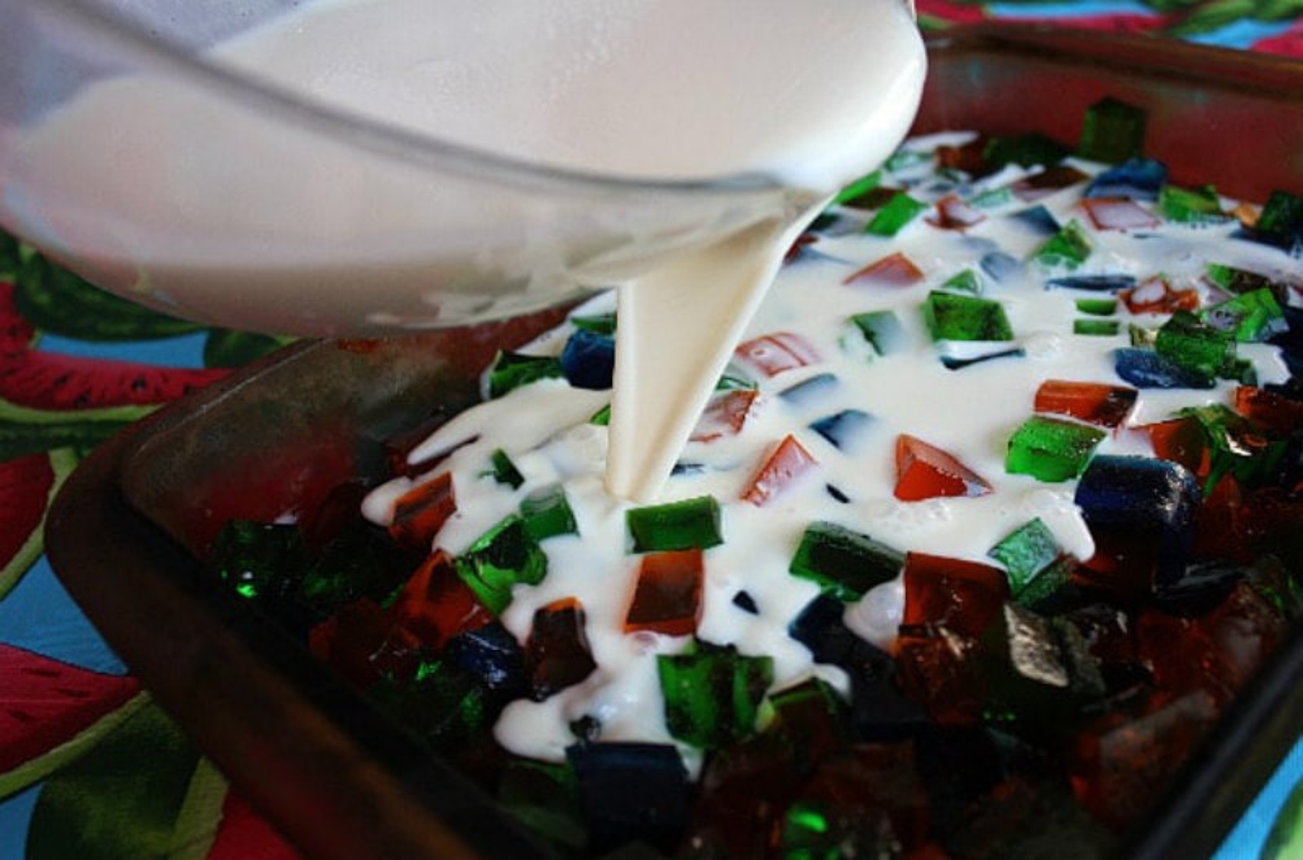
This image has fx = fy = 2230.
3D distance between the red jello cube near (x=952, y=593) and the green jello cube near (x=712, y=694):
1.6 inches
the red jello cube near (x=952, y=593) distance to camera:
13.4 inches
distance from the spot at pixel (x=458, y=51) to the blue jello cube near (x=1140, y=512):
5.1 inches
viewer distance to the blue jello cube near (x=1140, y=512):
13.9 inches
